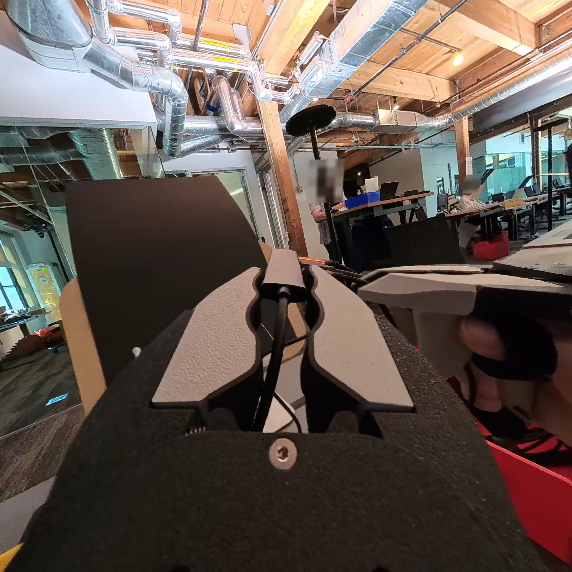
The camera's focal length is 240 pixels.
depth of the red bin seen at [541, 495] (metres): 0.20
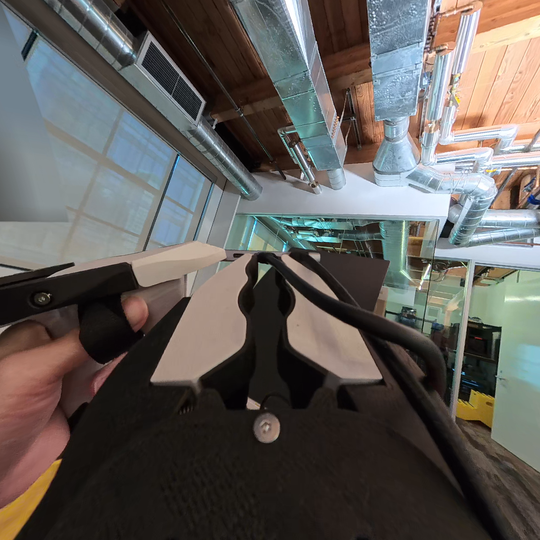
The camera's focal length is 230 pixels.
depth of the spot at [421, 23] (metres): 1.32
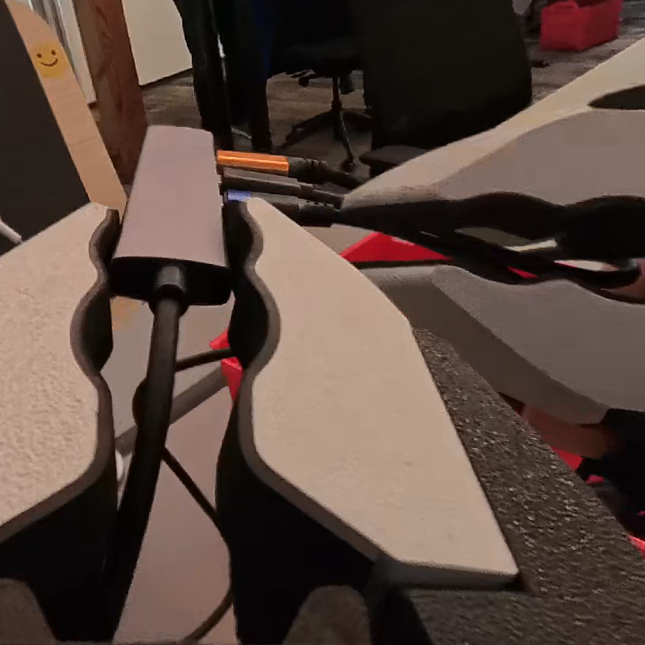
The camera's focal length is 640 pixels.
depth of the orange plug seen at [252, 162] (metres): 0.17
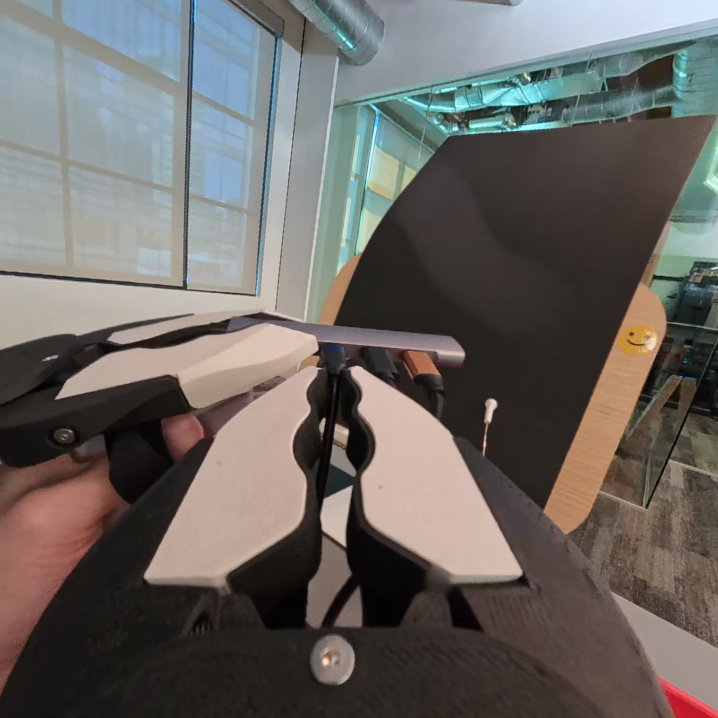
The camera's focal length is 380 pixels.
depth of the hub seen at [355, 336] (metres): 0.17
